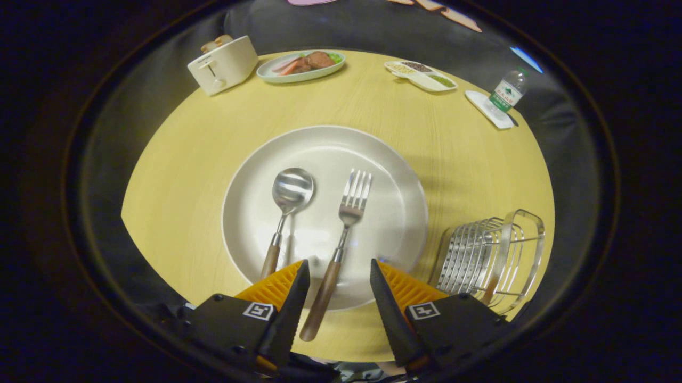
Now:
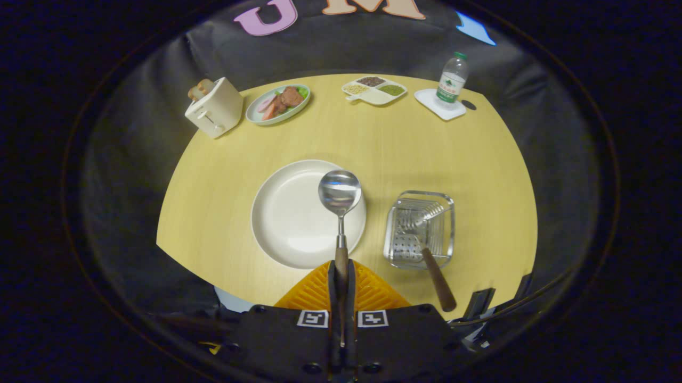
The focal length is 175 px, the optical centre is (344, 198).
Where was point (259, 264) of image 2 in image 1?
[228, 277]
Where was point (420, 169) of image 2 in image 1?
[476, 175]
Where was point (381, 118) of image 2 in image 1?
[432, 104]
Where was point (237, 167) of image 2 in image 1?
[226, 129]
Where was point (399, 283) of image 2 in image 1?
hidden
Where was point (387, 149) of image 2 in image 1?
[441, 141]
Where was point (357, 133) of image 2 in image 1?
[404, 112]
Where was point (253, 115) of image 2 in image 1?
[266, 72]
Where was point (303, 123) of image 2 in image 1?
[332, 87]
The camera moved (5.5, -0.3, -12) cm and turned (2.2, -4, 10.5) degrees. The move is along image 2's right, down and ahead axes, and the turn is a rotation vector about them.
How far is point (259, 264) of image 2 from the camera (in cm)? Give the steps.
Match in image 1: (228, 277)
Lens distortion: too large to triangulate
Estimated depth ≈ 28.2 cm
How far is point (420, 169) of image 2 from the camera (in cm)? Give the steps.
Match in image 1: (476, 175)
Lens distortion: too large to triangulate
Estimated depth ≈ 31.2 cm
